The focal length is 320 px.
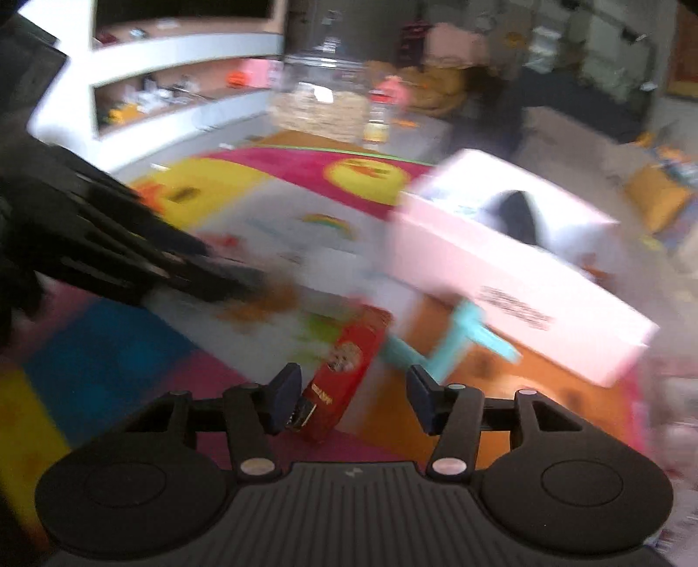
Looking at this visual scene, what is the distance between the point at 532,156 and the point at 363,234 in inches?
57.34

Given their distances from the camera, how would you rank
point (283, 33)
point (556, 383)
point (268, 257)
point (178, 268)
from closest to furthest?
point (178, 268)
point (556, 383)
point (268, 257)
point (283, 33)

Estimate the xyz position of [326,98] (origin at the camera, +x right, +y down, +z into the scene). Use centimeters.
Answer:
(-6.4, -47.0, 67.1)

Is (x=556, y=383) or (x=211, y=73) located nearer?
(x=556, y=383)

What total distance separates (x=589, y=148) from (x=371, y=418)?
2105 millimetres

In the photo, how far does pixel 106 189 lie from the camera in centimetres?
13.9

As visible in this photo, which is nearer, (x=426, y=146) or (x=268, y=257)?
(x=268, y=257)

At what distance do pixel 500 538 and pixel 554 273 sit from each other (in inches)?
6.95

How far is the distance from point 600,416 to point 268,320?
0.239 m

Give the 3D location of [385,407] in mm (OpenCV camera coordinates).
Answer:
(17, 59, 164)

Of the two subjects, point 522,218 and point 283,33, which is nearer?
point 522,218

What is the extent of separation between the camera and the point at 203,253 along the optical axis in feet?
0.634

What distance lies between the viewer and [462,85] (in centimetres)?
177.8

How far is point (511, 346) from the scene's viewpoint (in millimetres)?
195

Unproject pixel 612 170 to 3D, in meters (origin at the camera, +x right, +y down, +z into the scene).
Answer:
(1.517, -0.735, 1.352)

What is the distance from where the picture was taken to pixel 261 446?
0.206 feet

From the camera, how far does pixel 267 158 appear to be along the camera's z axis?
0.366 metres

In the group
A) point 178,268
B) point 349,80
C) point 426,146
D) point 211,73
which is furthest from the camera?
point 211,73

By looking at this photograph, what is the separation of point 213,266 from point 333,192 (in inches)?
7.08

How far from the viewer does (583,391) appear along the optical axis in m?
0.183

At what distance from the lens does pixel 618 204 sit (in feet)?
3.004

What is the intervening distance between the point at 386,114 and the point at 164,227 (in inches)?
33.48

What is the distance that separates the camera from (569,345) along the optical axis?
18.8 cm
